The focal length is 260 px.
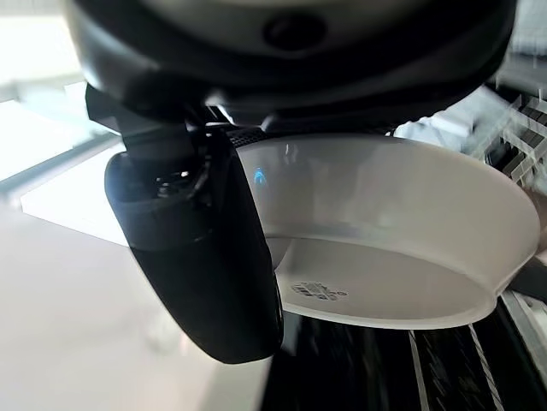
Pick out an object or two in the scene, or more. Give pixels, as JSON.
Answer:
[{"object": "plate", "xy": [402, 231]}]

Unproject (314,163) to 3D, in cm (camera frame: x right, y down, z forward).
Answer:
(1.4, -1.8, 8.7)

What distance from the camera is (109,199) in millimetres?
57

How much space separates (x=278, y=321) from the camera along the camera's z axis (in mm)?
91

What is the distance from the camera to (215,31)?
0.040 m

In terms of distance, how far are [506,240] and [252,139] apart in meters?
0.102

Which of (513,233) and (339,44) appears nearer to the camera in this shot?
(339,44)

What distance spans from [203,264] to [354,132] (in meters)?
0.059

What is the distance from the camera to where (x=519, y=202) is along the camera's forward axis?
96mm

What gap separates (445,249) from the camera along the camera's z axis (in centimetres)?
9.2

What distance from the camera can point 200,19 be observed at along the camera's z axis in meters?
0.039

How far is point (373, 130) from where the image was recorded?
0.255ft

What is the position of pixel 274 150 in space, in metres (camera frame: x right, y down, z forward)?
(0.001, -0.023, 0.090)

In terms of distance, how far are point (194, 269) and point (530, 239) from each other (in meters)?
0.129

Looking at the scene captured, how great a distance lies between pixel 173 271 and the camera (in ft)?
0.208

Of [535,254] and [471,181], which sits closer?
[471,181]

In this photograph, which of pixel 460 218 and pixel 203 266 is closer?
pixel 203 266

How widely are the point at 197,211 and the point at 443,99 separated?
0.058m
